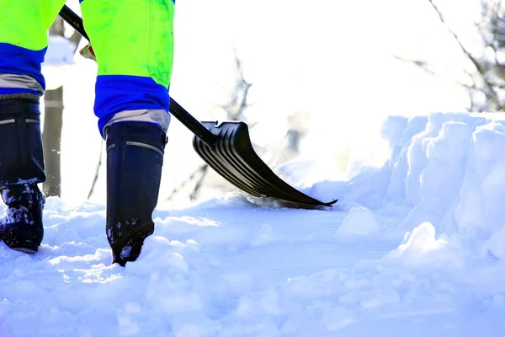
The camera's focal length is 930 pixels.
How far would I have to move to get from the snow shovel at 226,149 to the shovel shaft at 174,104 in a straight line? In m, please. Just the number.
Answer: 0.27
